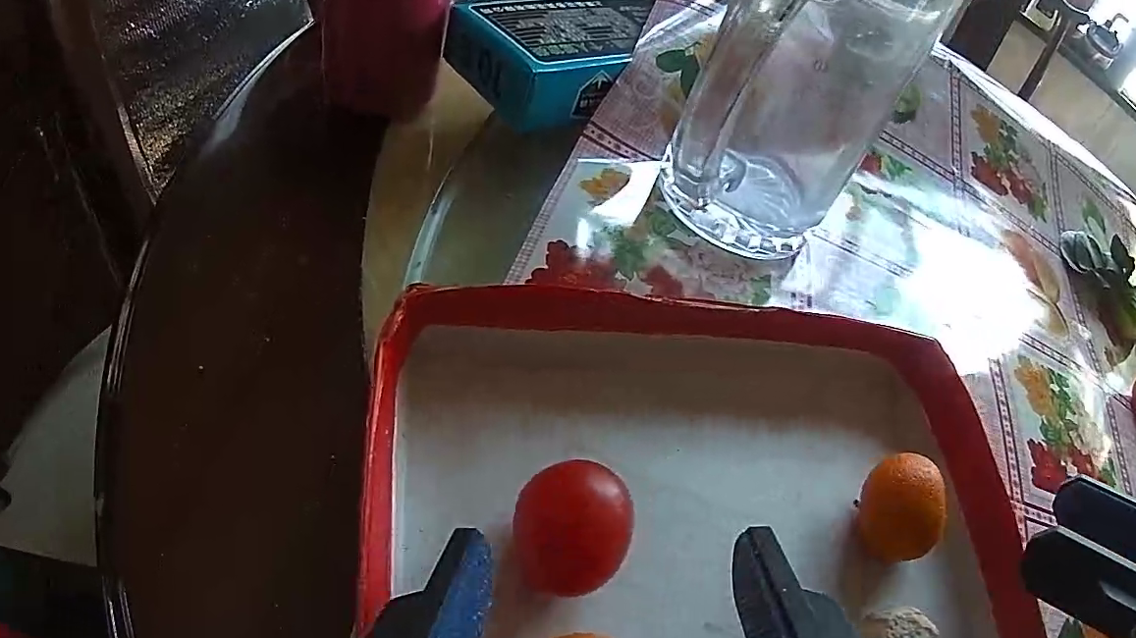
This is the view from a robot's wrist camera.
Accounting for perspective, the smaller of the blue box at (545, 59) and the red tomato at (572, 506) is the red tomato.
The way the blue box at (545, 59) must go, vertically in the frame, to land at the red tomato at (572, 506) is down.
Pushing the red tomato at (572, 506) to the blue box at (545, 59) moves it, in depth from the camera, farther
